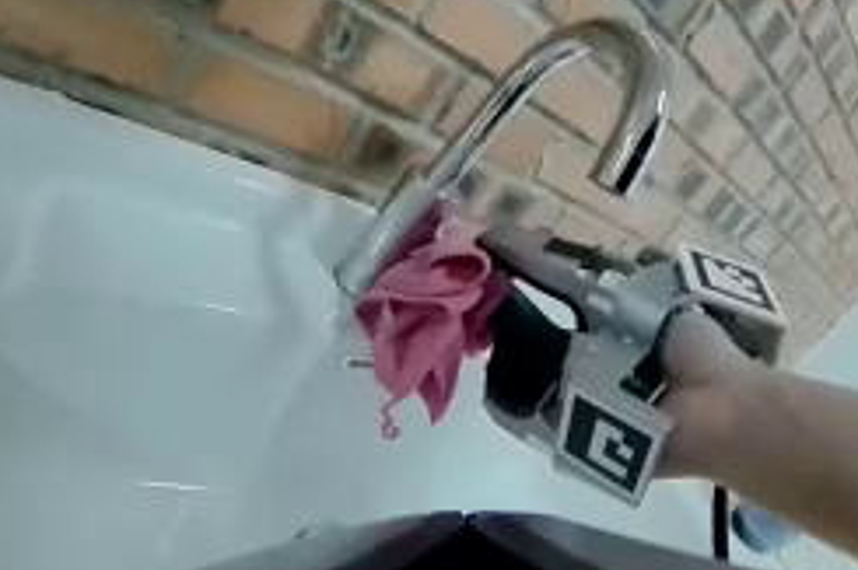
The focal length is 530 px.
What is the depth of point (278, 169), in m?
0.387
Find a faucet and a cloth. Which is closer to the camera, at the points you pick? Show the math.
Faucet: at (628, 47), depth ≈ 24.9 cm
Cloth: at (425, 316), depth ≈ 33.6 cm
Depths: 24.9 < 33.6
Closer: faucet
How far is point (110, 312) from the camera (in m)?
0.279
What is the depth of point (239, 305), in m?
0.328
